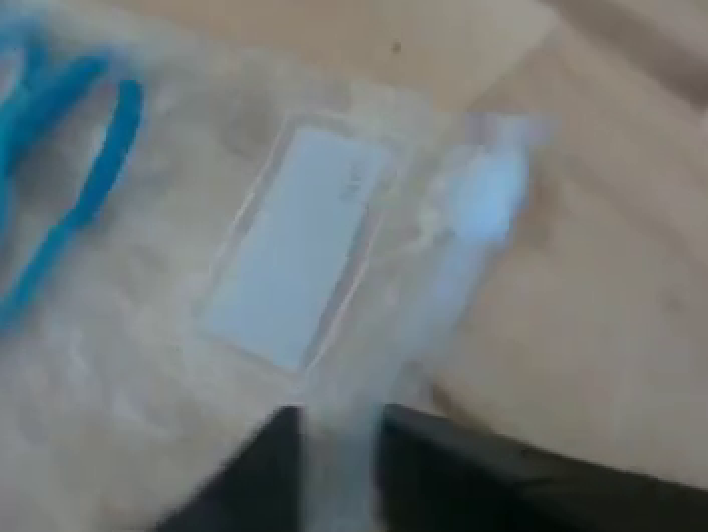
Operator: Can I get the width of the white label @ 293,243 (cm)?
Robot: 2.0 centimetres
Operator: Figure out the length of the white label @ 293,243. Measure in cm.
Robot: 4.7 centimetres
